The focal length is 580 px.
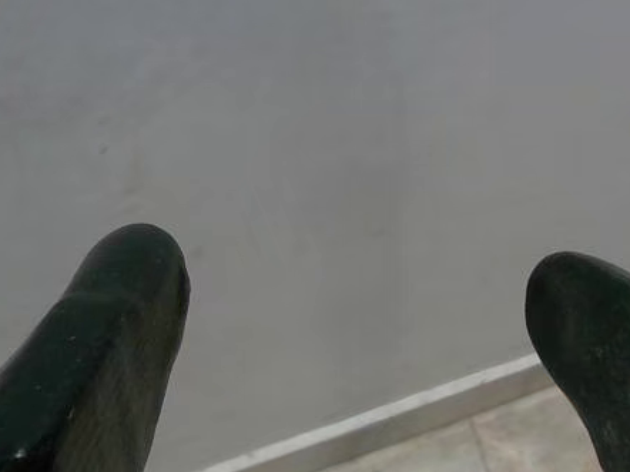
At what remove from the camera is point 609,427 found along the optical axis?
0.080 m

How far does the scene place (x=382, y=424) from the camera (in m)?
0.823

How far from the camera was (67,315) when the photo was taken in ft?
0.231

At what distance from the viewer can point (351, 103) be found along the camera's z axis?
0.499 metres

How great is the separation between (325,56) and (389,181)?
0.482 feet

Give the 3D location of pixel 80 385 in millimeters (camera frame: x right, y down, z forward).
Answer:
(-24, 16, 61)

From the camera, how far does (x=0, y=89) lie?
1.321 ft

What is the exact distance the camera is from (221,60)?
0.442 m

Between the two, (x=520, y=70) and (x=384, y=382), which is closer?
(x=520, y=70)

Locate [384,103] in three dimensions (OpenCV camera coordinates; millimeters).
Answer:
(61, -116, 509)

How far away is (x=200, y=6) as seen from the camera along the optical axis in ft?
1.357

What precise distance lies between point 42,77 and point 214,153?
0.138 meters

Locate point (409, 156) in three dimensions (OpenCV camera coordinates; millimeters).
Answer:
(91, -76, 551)

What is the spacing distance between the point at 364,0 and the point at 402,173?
6.75 inches

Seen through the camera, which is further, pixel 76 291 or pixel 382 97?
pixel 382 97

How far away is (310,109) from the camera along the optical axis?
1.608 ft

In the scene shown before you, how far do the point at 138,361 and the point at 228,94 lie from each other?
408 millimetres

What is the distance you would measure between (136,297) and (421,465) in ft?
2.786

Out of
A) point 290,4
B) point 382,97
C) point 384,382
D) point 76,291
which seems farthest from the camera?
point 384,382

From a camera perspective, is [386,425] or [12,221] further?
[386,425]

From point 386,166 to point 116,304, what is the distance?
19.37 inches

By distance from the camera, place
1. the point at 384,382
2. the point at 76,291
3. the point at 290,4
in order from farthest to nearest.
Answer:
the point at 384,382 → the point at 290,4 → the point at 76,291

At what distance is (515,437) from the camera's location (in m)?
0.856
